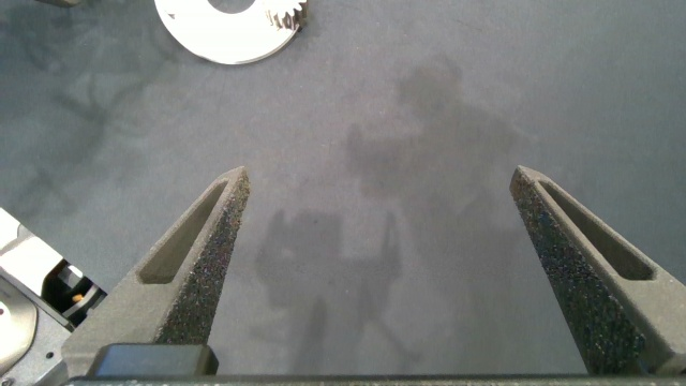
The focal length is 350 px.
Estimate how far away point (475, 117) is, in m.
0.337
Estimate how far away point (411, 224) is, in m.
0.328
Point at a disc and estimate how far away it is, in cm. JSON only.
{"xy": [220, 31], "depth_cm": 31.5}
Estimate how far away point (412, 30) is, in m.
0.336
